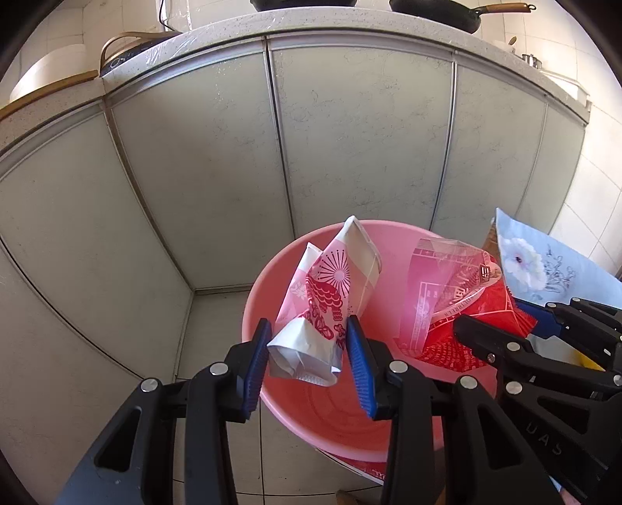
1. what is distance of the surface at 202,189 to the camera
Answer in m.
0.511
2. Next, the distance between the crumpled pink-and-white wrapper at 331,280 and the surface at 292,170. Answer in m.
0.440
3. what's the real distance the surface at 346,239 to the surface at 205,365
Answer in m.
0.662
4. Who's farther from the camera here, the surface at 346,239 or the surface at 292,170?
surface at 292,170
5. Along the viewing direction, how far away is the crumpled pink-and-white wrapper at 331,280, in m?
0.122
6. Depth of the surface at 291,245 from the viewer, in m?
0.232
